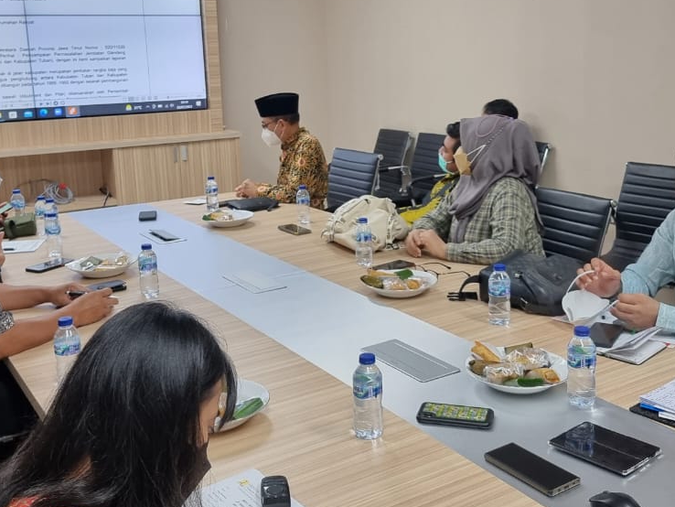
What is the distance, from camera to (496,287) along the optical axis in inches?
86.4

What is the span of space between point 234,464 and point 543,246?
2029mm

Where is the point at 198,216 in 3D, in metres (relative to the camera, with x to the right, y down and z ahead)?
(-0.71, -0.19, 3.86)

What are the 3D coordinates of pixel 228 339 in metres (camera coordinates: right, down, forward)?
(-0.31, 0.24, 2.14)

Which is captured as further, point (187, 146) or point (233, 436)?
point (187, 146)

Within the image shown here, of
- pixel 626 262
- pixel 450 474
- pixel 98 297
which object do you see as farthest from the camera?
pixel 626 262

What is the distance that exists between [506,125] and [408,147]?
2627 mm

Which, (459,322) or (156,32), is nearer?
(459,322)

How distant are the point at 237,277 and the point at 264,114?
1.88m

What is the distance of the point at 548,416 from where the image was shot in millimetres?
1633

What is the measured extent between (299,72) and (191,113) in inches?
45.1

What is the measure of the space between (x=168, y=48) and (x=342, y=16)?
1.52 m

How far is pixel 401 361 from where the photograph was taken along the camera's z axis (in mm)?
1933

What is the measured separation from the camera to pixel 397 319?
2244mm

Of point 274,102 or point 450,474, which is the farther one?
point 274,102

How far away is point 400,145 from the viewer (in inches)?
219

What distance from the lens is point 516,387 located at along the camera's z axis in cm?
171

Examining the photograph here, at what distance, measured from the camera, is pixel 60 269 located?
3022mm

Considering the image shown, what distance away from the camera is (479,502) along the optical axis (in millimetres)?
1338

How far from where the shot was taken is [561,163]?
4.45 m

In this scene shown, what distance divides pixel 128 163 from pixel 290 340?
3.64 meters

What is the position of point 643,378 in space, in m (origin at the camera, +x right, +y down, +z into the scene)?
(0.71, 0.29, 1.78)

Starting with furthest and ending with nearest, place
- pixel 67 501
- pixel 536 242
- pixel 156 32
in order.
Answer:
pixel 156 32
pixel 536 242
pixel 67 501
